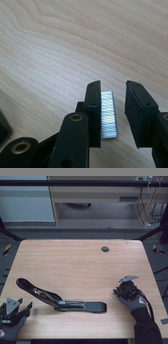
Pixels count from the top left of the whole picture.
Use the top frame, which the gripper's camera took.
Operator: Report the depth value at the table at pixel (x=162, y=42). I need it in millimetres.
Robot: 144 millimetres
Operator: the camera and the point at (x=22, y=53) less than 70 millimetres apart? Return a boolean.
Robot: false
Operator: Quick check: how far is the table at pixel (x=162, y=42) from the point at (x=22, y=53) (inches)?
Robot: 5.5 inches
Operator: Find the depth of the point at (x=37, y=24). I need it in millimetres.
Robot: 169 millimetres
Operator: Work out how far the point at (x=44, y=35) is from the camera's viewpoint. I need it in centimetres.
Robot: 16.2 centimetres
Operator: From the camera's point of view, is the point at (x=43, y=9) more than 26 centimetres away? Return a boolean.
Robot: false
